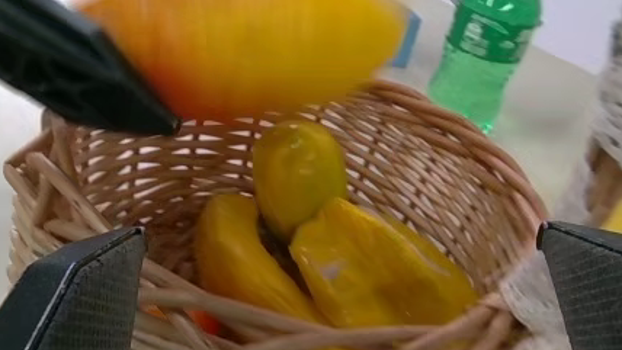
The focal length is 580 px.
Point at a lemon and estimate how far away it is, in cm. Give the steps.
Pixel: (297, 173)
Edges: (256, 197), (340, 147)
Size in the image = √((340 − 256)² + (197 − 147)²) = 98 px
Physical size ≈ 4.7 cm
Distance from the camera = focal length × physical size ÷ size in the image = 580 × 4.7 ÷ 98 = 27.8 cm
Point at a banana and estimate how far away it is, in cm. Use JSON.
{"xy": [243, 259], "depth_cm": 25.2}
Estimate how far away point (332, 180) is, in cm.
27.7
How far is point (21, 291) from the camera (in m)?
0.07
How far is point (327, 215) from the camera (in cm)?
26.7
